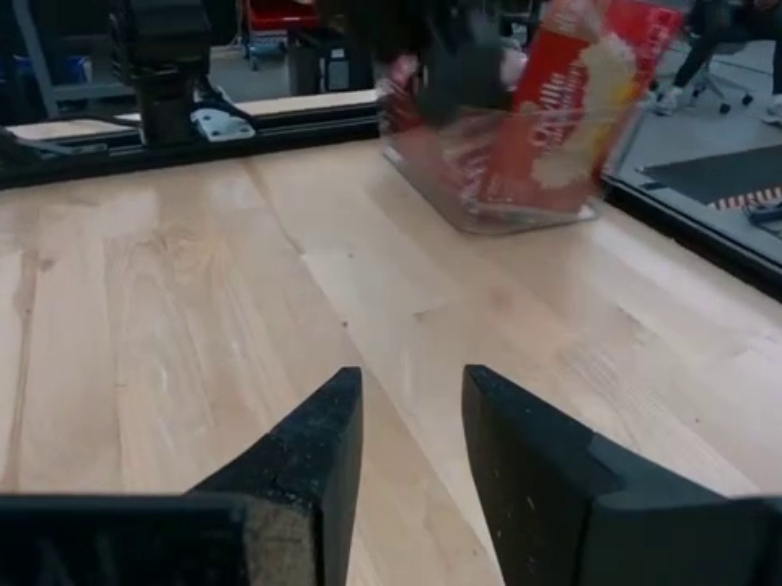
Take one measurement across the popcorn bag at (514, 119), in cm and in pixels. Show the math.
True size ≈ 21.7 cm
Opposite edges: (386, 143), (639, 97)
Apparent size = sqrt((639 - 386)^2 + (143 - 97)^2) = 257 px
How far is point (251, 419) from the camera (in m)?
0.28
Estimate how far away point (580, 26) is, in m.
0.34
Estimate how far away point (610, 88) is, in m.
0.37
